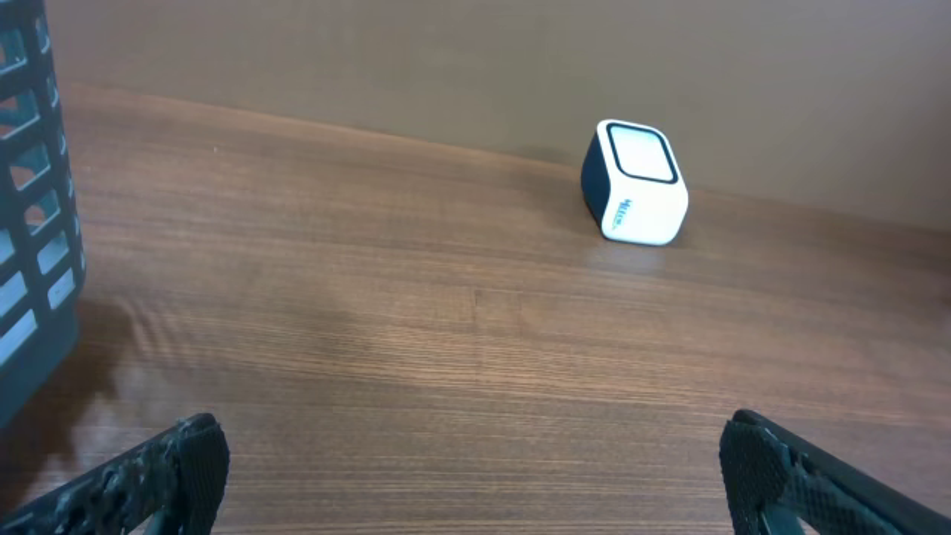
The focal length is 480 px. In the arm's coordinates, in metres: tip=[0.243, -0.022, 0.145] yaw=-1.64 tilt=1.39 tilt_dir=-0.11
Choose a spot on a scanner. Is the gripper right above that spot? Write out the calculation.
Scanner: at (639, 182)
Going straight down, the gripper lands: below the image
Error right in the image ≈ 0.187 m
Error up in the image ≈ 0.383 m
Image right, in the arm's axes = (cos(yaw), sin(yaw)) = (cos(-1.64), sin(-1.64)) = (-0.069, -0.998)
Image up, in the arm's axes = (-sin(yaw), cos(yaw)) = (0.998, -0.069)
Move = error right × image right + error up × image up = 0.187 × (-0.069, -0.998) + 0.383 × (0.998, -0.069) = (0.369, -0.213) m
Goal = tip + move = (0.243, -0.022) + (0.369, -0.213) = (0.612, -0.235) m
Length of the move = √(0.369² + (-0.213)²) = 0.426 m
Lined up (within 0.02 m)? 0.426 ≥ 0.02, so no
